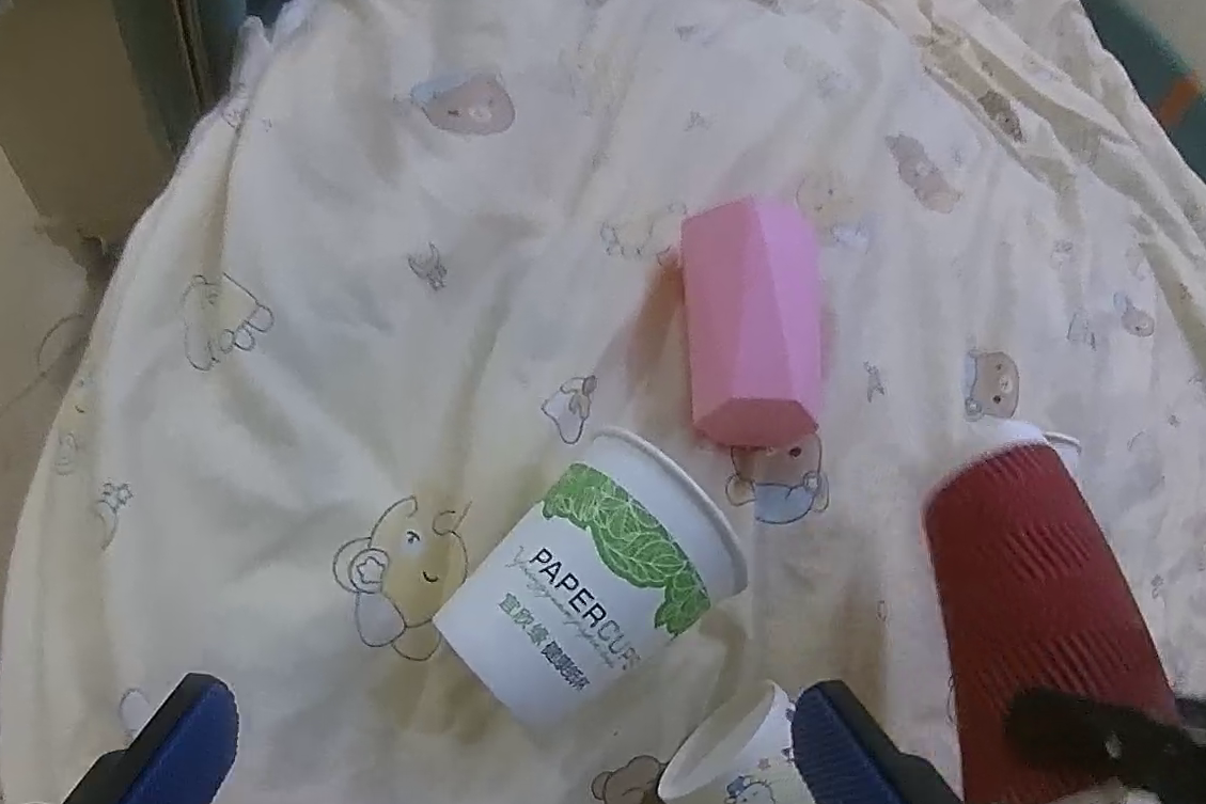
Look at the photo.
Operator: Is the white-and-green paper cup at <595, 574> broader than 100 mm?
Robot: no
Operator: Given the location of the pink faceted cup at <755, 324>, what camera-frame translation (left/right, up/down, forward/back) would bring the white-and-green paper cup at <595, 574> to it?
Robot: right by 73 mm / up by 90 mm / forward by 57 mm
